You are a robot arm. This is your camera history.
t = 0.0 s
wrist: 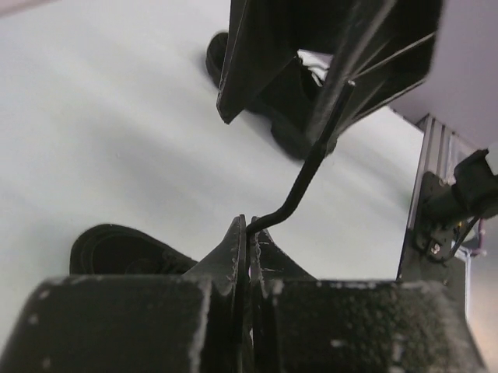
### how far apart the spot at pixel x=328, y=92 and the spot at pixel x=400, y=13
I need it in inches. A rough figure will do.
2 in

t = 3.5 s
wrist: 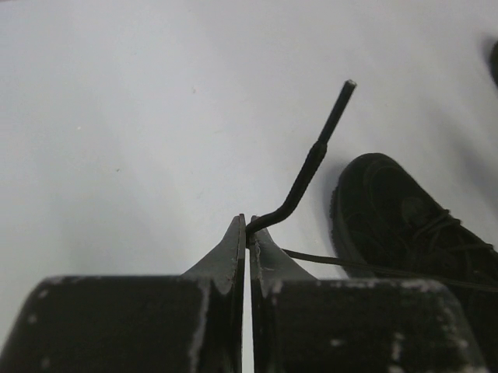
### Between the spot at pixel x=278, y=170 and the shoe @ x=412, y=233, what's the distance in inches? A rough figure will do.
Straight line: 6 in.

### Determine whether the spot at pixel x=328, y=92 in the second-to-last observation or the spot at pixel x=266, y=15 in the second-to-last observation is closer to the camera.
I'd say the spot at pixel x=328, y=92 in the second-to-last observation.

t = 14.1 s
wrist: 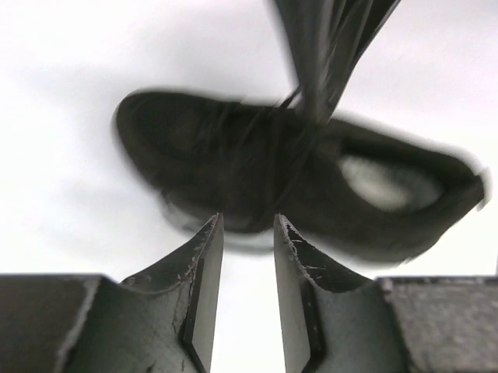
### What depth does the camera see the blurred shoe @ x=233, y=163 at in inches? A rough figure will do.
Approximately 8 in.

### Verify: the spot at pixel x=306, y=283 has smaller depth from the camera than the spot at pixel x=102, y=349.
No.

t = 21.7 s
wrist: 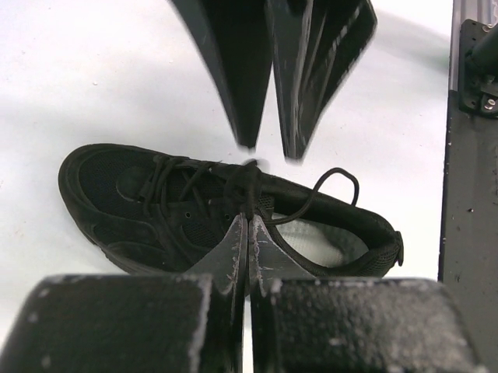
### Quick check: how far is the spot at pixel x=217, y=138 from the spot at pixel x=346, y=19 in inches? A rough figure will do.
Close to 9 in.

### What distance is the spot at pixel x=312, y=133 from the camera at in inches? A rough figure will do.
It's 6 in away.

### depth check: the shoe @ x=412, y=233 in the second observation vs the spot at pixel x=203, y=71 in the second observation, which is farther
The spot at pixel x=203, y=71 in the second observation, I'd say.

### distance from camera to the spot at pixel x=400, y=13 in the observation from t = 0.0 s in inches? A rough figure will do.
That's 6 in.

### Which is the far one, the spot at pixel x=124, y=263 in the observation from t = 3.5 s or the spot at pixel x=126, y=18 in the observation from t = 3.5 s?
The spot at pixel x=126, y=18 in the observation from t = 3.5 s lies farther out.

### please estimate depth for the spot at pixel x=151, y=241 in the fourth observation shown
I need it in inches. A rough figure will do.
It's roughly 9 in from the lens.

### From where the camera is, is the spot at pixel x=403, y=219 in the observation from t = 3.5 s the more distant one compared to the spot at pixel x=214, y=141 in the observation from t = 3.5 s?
No.

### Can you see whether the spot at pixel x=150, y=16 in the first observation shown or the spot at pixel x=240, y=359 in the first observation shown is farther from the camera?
It would be the spot at pixel x=150, y=16 in the first observation shown.

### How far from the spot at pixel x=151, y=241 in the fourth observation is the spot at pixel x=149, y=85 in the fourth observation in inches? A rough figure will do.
About 8 in.

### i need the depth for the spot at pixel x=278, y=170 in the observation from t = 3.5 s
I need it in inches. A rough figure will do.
Somewhere near 14 in.

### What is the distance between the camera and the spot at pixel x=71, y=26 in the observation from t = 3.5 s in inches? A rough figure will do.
It's about 14 in away.

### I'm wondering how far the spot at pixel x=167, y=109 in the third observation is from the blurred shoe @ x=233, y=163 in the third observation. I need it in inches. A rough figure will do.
approx 3 in

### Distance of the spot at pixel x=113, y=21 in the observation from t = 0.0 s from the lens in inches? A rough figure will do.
The depth is 21 in.

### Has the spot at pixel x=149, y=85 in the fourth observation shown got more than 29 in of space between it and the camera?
No.

